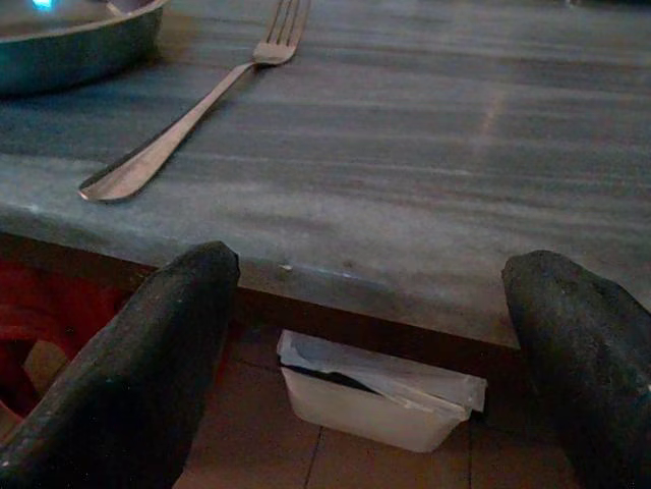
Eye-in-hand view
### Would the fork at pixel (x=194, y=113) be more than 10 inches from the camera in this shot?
nope

